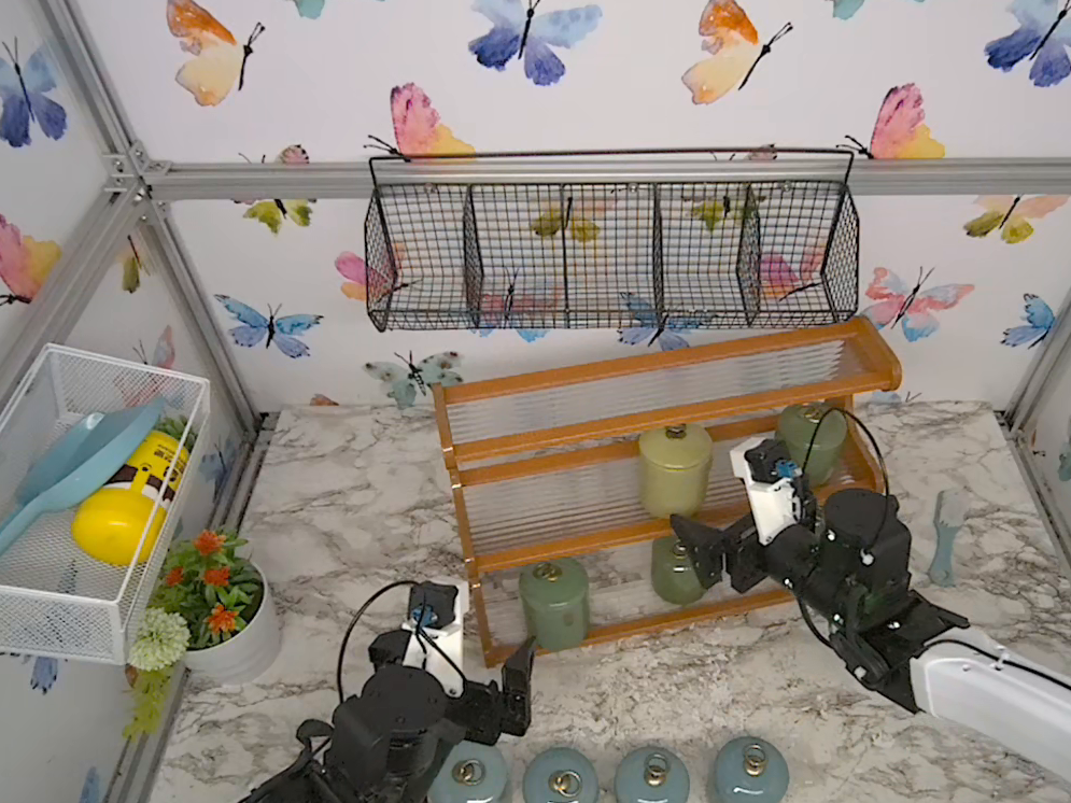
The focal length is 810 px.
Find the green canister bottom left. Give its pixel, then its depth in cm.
(557, 591), 92.2 cm
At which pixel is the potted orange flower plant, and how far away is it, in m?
(212, 609), 0.868 m
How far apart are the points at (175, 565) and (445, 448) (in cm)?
31.6
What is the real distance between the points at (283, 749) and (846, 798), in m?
0.62
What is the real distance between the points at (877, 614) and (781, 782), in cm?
24.1
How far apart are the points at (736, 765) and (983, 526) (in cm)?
54.2
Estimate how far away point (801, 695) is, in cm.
95.4
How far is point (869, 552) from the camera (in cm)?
62.9
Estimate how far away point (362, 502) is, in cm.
113.7
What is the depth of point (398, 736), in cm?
53.2
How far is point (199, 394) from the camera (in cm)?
77.7
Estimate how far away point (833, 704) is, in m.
0.95
